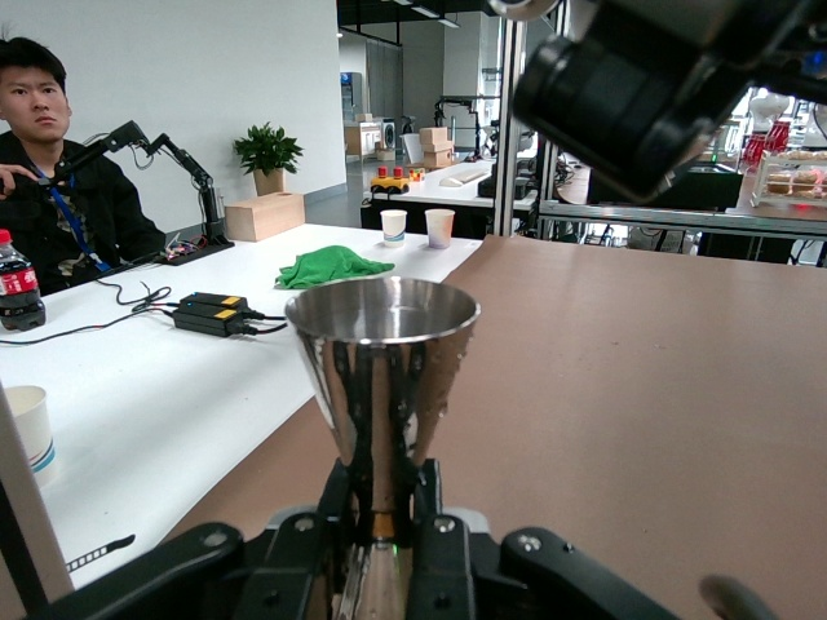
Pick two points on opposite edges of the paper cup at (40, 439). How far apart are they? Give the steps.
Real size ~ 9.3 cm
Opposite edges: (23, 387), (53, 477)
Apparent size = sqrt((53 - 23)**2 + (477 - 387)**2) = 95 px
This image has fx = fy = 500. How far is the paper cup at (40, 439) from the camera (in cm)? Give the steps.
Depth = focal length * real size / apparent size = 500 * 9.3 / 95 = 48.9 cm
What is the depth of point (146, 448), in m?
0.525
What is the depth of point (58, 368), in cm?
68.8
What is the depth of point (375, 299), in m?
0.142
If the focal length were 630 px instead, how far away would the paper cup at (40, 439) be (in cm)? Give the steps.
Depth = focal length * real size / apparent size = 630 * 9.3 / 95 = 61.7 cm
